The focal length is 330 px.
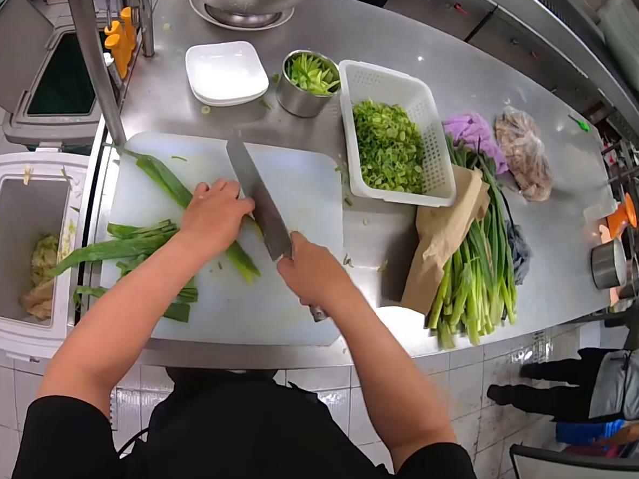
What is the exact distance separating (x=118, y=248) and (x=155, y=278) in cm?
14.1

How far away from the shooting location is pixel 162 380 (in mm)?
1179

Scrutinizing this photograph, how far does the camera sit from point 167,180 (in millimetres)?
481

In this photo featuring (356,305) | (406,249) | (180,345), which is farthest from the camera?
(406,249)

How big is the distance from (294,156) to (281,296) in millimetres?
252

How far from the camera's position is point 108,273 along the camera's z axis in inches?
16.61

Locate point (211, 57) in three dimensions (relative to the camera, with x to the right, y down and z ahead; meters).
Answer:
(-0.196, -0.352, 0.545)

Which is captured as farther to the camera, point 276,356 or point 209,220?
point 276,356

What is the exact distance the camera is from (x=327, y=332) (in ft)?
1.770

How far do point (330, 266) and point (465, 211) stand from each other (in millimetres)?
345

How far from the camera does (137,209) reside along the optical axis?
0.469m

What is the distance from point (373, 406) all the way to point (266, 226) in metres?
0.308

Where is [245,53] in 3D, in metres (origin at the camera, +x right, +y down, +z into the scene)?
(-0.137, -0.374, 0.582)

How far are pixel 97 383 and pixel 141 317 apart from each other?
93 millimetres

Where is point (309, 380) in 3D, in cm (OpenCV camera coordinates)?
(-2.7, 66.0, 146.5)

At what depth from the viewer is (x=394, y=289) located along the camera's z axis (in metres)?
0.653

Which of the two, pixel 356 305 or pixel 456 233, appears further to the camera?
pixel 456 233

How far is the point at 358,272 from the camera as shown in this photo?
626mm

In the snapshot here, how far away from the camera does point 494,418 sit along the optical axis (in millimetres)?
1935

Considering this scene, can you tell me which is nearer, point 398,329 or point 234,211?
point 234,211

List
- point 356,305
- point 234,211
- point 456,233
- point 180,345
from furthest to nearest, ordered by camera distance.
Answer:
1. point 456,233
2. point 180,345
3. point 234,211
4. point 356,305

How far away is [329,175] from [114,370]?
0.472 metres

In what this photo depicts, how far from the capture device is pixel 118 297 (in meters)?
0.309
